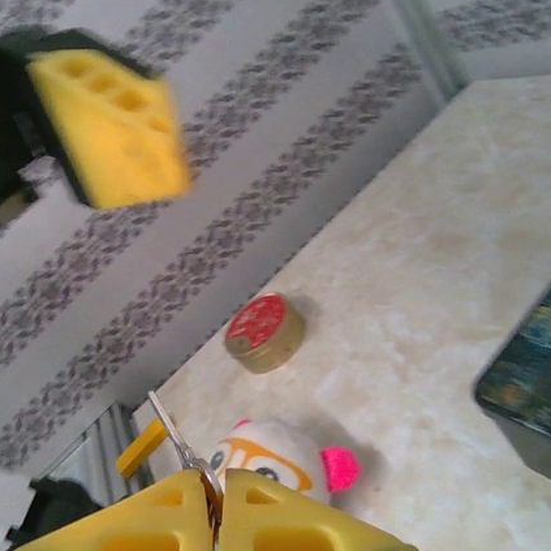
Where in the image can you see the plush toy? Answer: [291, 461]
